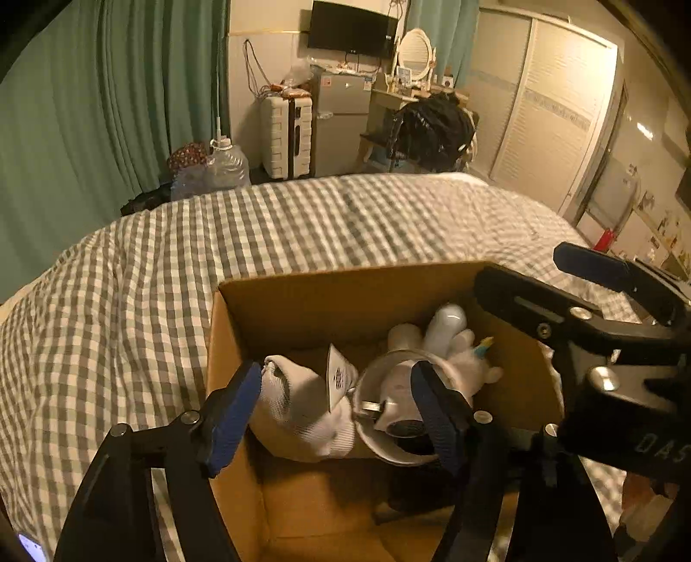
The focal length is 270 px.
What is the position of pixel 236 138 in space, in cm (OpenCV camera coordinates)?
(-74.0, -118.1, 164.6)

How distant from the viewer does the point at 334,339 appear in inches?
9.00

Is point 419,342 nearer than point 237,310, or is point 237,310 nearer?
point 237,310

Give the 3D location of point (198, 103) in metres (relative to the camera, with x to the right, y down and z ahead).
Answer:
(-0.993, -1.394, 1.358)

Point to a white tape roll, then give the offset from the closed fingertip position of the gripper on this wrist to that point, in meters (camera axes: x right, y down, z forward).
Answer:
(389, 415), offset (0.038, 0.049, 0.040)

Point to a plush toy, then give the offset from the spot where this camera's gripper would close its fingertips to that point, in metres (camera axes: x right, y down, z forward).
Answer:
[462, 372], offset (0.098, 0.024, 0.050)

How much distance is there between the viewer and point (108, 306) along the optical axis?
7.65 inches

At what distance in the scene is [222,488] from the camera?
0.094 m

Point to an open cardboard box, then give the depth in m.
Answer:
[346,285], 0.174 m

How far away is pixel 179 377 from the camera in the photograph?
0.192 m

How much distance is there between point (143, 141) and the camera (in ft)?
4.271

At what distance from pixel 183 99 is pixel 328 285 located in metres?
2.106

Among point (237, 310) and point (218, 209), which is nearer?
point (237, 310)

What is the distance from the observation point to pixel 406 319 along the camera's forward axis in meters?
0.226

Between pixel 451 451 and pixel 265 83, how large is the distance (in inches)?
83.33

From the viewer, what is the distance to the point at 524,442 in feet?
0.199

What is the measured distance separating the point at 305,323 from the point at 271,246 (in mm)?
131

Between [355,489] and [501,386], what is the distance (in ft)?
0.484

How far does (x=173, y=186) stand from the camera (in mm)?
1327

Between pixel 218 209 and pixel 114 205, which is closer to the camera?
pixel 218 209
